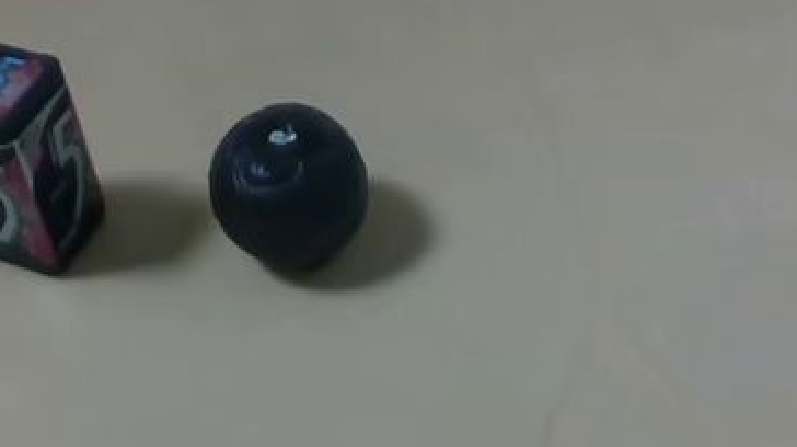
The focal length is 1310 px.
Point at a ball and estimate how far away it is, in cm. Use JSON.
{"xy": [292, 187], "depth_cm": 46.6}
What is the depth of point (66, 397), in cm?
47.3
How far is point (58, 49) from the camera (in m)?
0.607
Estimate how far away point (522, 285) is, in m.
0.483
